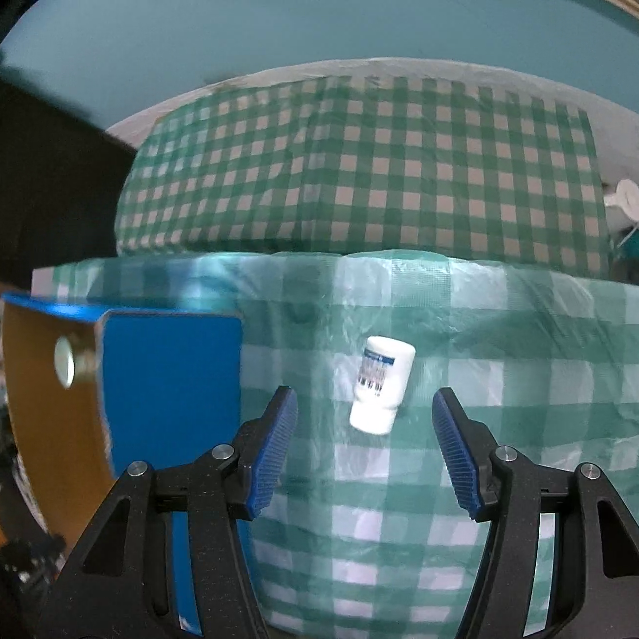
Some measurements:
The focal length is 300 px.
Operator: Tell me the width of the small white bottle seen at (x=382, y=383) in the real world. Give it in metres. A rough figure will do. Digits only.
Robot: 0.03
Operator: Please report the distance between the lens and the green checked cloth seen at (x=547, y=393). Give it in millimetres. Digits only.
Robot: 160
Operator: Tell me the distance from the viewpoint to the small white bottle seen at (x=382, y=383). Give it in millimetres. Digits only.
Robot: 150
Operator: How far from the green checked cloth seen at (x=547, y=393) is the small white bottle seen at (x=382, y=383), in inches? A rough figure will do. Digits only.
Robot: 4
